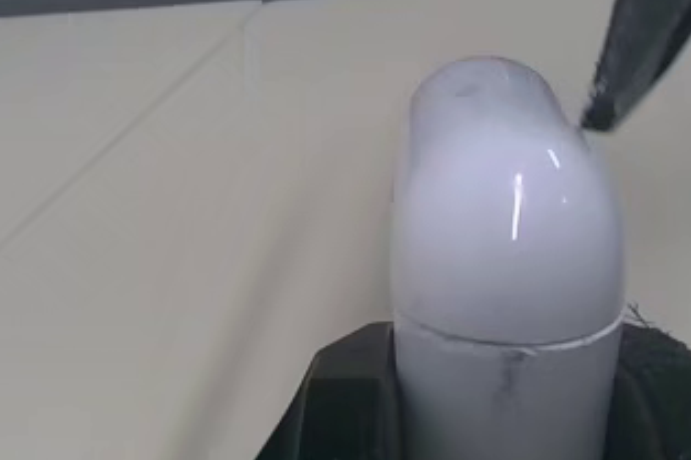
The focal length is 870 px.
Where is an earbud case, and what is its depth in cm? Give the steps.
Location: (505, 293)
Endpoints: (392, 305), (623, 305)
Size in pixels = 623 - 392 = 231 px
Real size: about 2.0 cm
Distance from the camera = focal length * real size / size in pixels = 870 * 2.0 / 231 = 7.5 cm
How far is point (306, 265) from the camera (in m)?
0.326
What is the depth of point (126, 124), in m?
0.486
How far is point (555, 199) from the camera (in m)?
0.071
